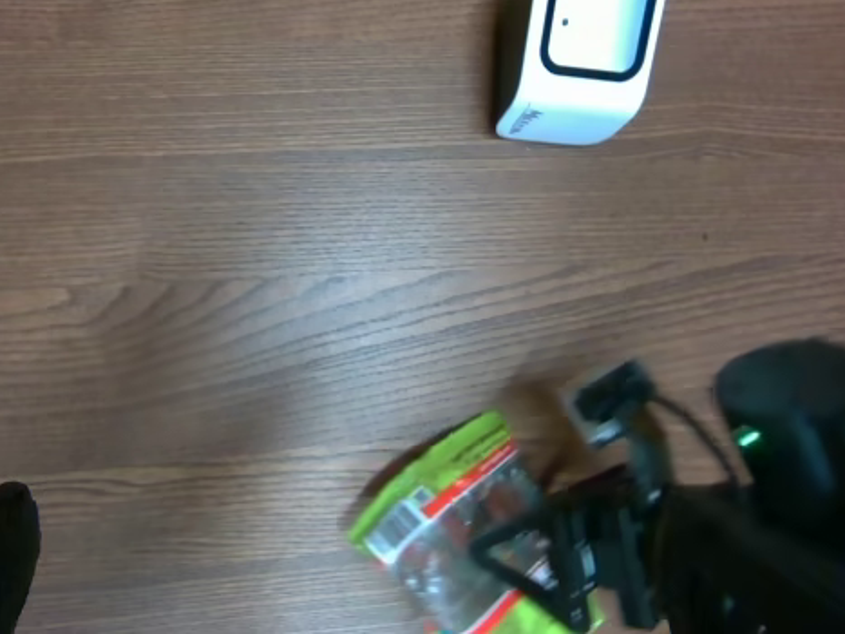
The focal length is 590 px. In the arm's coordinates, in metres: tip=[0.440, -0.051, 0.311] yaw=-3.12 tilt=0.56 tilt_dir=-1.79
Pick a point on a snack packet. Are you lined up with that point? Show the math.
Snack packet: at (464, 488)
Going straight down, the gripper lands at: (270, 394)
Error right in the image ~ 0.123 m
Error up in the image ~ -0.056 m
Image right, in the arm's axes = (cos(yaw), sin(yaw)) = (cos(-3.12), sin(-3.12)) = (-1.000, -0.022)
Image up, in the arm's axes = (-sin(yaw), cos(yaw)) = (0.022, -1.000)
Move = error right * image right + error up * image up = 0.123 * (-1.000, -0.022) + (-0.056) * (0.022, -1.000) = (-0.124, 0.053) m
Target = tip + move = (0.440, -0.051) + (-0.124, 0.053) = (0.316, 0.002) m
Length of the move = sqrt((-0.124)**2 + 0.053**2) = 0.135 m
Lined up (within 0.02 m)? 0.135 >= 0.02, so no
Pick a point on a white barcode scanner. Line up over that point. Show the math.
White barcode scanner: at (579, 28)
Going straight down, the gripper lands at: (270, 394)
Error right in the image ~ 0.189 m
Error up in the image ~ 0.240 m
Image right, in the arm's axes = (cos(yaw), sin(yaw)) = (cos(-3.12), sin(-3.12)) = (-1.000, -0.022)
Image up, in the arm's axes = (-sin(yaw), cos(yaw)) = (0.022, -1.000)
Move = error right * image right + error up * image up = 0.189 * (-1.000, -0.022) + 0.240 * (0.022, -1.000) = (-0.184, -0.244) m
Target = tip + move = (0.440, -0.051) + (-0.184, -0.244) = (0.256, -0.295) m
Length of the move = sqrt((-0.184)**2 + (-0.244)**2) = 0.306 m
Already lined up (within 0.02 m)? 0.306 >= 0.02, so no
